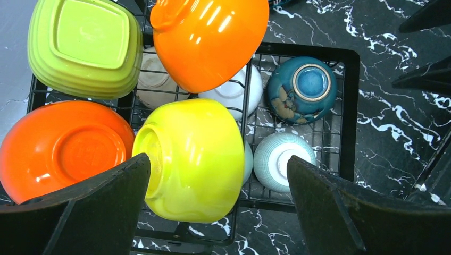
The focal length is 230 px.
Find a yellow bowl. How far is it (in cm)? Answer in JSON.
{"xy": [188, 136], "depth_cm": 16.3}
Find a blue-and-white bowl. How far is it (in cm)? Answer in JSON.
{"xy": [282, 144], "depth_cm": 38.0}
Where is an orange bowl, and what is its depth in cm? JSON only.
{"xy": [68, 142], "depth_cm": 17.1}
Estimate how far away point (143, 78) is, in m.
0.38
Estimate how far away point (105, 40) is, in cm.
20.5
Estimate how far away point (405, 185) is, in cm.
43.7
